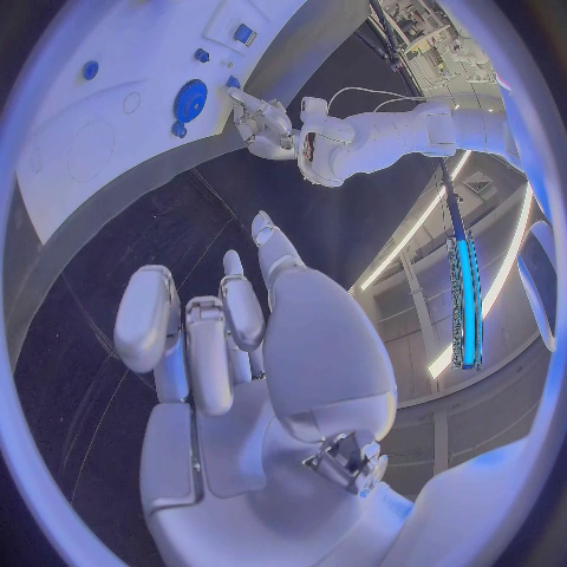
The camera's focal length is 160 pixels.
(1) Are the camera and pixel (384, 274) less than 1 metre apart? Yes or no?
Solution: no
(2) Say the depth of pixel (360, 199). Use a full sentence.
Solution: The photo places pixel (360, 199) at a depth of 1.04 metres.
(3) Distance of pixel (345, 242) from the lens? Use a full sentence.
Solution: Pixel (345, 242) is at a depth of 1.23 metres.
(4) What's the distance to pixel (191, 116) from the camera position? Use a full sentence.
Solution: From where the picture was taken, pixel (191, 116) is about 0.19 metres away.
(5) Figure out the depth difference between pixel (396, 330) and the closer pixel (209, 222)
Use a full sentence.
Solution: Pixel (396, 330) is more remote from the camera than pixel (209, 222) by 1.37 metres.
(6) I need the actual distance from pixel (191, 116) to pixel (209, 222), not the on-screen one. Use a full sentence.
Solution: In the real scene, pixel (191, 116) and pixel (209, 222) are separated by 0.76 metres, point to point.
(7) Estimate how far pixel (384, 274) lies from pixel (345, 242) in the physical scene. Use a full sentence.
Solution: Measured in 3D, the distance from pixel (345, 242) to pixel (384, 274) is 1.87 metres.
